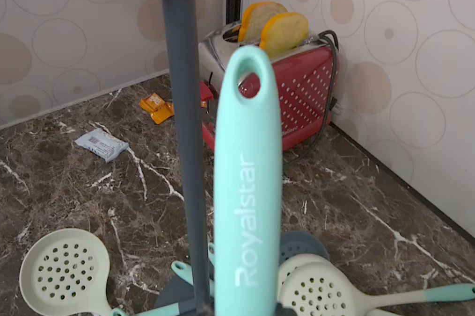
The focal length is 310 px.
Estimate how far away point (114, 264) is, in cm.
46.5
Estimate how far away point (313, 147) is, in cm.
65.5
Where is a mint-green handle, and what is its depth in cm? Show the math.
Pixel: (249, 119)
Opposite edges: (213, 237), (279, 239)
Size in the image = sqrt((279 - 213)^2 + (239 - 237)^2) = 66 px
True size ≈ 1.9 cm
Depth = focal length * true size / size in the image = 310 * 1.9 / 66 = 8.9 cm
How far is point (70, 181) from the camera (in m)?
0.555
